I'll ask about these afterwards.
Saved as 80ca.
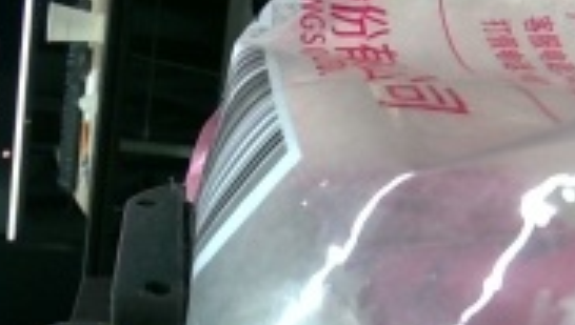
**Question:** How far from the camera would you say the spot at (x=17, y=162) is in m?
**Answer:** 1.52

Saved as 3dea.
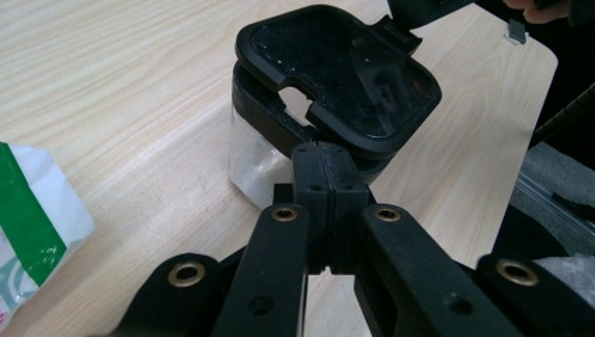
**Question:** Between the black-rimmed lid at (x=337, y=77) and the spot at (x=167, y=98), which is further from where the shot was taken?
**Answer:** spot at (x=167, y=98)

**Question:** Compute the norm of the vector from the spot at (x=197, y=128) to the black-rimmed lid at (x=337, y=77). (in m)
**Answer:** 0.11

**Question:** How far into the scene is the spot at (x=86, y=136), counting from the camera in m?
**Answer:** 0.18

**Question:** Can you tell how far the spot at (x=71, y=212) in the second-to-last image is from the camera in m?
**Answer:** 1.61

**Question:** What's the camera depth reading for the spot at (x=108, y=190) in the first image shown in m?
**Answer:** 1.13

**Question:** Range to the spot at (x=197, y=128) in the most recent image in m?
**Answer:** 0.20

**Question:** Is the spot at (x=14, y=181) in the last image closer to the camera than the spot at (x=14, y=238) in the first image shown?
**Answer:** Yes.

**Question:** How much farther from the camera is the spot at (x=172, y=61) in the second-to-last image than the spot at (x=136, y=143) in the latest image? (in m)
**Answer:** 1.64

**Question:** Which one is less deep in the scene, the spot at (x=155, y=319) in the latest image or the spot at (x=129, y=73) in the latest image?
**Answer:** spot at (x=155, y=319) in the latest image

